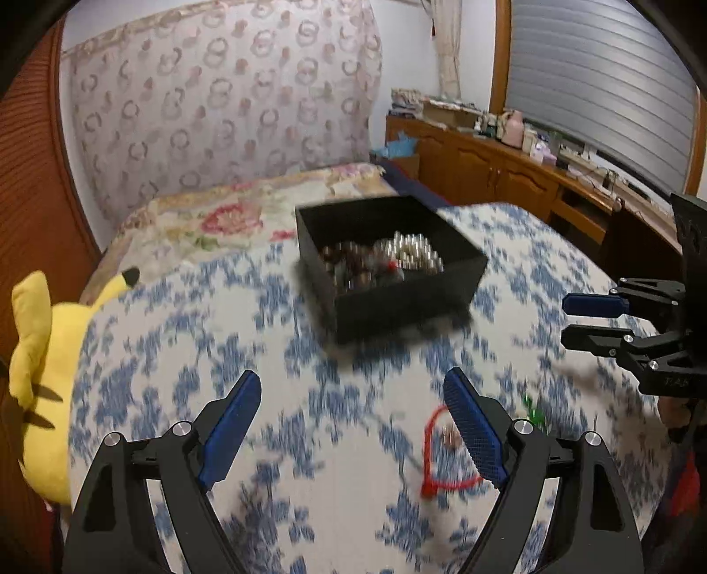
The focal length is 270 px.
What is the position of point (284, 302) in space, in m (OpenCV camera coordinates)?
(-0.060, 0.002, 0.235)

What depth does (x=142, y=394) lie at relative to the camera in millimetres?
159

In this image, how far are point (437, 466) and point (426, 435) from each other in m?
0.022

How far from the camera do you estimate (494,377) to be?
7.22 inches

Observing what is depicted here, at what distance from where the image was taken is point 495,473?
58mm

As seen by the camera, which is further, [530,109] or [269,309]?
[530,109]

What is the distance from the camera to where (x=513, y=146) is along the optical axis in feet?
4.141

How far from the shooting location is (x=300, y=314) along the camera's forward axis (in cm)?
22.5

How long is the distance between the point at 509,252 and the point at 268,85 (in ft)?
6.384

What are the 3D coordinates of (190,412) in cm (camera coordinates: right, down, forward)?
(-11.6, 7.9, 15.6)

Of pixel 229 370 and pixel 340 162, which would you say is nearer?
pixel 229 370

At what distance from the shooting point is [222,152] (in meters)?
1.553

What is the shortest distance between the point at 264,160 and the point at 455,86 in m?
1.592

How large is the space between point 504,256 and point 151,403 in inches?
15.60

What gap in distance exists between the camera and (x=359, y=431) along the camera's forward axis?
0.157 metres

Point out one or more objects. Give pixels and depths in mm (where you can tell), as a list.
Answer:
- red cord bracelet (435, 459)
- yellow plush toy (40, 375)
- wooden cabinet (508, 172): 1177 mm
- black open box (393, 270): 227 mm
- flowered bed (248, 208): 1009 mm

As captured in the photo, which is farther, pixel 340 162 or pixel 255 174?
pixel 340 162

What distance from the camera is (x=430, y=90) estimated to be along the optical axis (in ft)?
5.644
